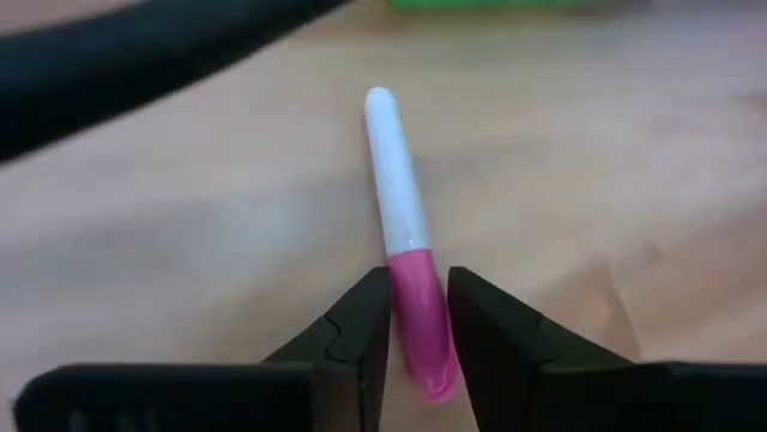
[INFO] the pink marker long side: 78 mm
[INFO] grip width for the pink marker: 10 mm
